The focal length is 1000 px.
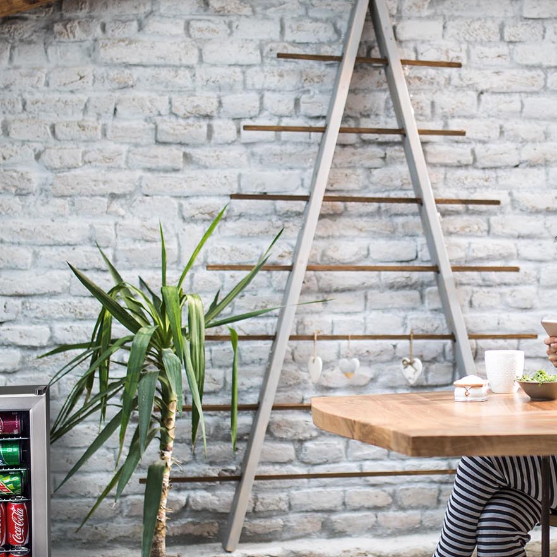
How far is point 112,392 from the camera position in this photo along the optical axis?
3.18 m

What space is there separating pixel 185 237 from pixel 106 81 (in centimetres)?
62

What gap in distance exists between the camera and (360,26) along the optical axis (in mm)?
3552

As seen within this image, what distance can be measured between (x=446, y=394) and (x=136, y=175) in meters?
1.65

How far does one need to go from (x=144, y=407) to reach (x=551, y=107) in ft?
6.63

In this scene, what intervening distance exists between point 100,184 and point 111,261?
10.9 inches

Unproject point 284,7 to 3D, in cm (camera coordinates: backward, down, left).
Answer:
(-372, -99, -2)

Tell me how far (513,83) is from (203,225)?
1.30m

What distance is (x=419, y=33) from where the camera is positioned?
12.4ft

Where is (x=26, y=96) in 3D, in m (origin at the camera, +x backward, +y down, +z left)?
(-3.58, -0.64, 0.89)

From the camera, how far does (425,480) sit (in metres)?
3.72

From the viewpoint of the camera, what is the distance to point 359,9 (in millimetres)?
3562

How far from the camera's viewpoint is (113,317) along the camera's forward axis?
3.26 meters

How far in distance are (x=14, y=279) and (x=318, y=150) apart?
1174mm

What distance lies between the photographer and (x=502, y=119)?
382 centimetres

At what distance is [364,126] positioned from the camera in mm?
3752

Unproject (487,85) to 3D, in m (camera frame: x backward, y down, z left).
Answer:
(-3.82, -0.73, -0.79)

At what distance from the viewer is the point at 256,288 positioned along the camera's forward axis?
144 inches
